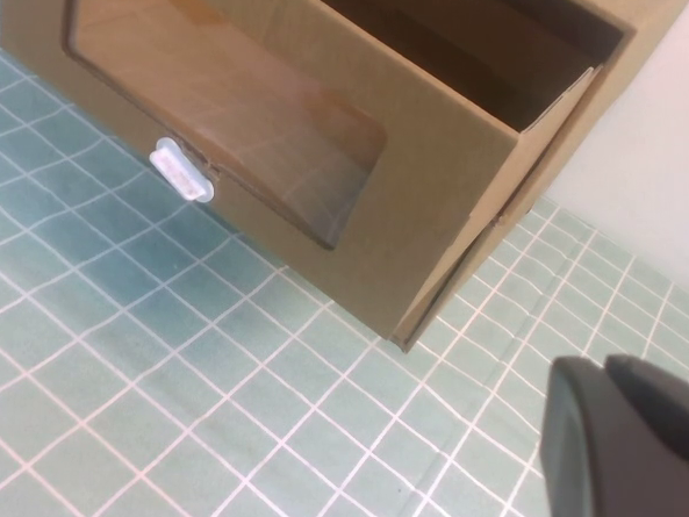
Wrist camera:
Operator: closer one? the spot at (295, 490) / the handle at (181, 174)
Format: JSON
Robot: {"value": "handle at (181, 174)"}
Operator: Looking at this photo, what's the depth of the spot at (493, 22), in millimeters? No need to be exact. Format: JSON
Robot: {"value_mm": 565}
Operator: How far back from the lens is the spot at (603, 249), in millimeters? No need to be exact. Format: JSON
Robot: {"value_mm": 759}
